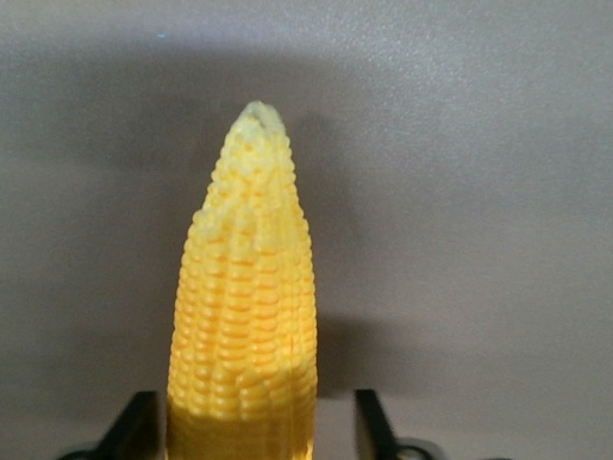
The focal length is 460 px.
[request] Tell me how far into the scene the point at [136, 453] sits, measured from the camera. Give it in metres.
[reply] 0.129 m
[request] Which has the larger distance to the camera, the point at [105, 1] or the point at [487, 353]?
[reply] the point at [487, 353]
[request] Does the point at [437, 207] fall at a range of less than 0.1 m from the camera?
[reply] no
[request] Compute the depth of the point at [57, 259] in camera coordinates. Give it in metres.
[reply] 0.154 m
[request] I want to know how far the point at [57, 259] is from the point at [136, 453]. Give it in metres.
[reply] 0.070 m
